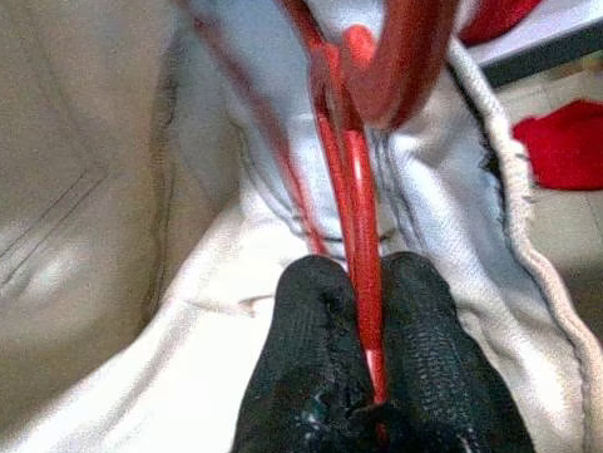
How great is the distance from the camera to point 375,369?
0.240 ft

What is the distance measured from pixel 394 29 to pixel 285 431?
4.7 cm

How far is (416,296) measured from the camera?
3.00 inches

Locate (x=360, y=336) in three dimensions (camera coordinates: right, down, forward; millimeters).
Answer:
(8, 16, 74)

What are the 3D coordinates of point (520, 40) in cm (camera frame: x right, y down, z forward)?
(11.0, -9.3, 25.2)

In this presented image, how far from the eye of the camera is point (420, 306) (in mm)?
74

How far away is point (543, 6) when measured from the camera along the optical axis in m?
0.270

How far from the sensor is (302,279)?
0.080 m

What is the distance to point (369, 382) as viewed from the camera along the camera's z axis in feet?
0.220

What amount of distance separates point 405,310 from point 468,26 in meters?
0.233

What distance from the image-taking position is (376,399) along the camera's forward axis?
2.72 inches

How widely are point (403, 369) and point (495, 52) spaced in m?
0.231

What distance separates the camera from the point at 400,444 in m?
0.061

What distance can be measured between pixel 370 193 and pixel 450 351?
30 millimetres

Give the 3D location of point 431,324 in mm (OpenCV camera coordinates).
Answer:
(18, 14, 71)

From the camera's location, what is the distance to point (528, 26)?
259 mm
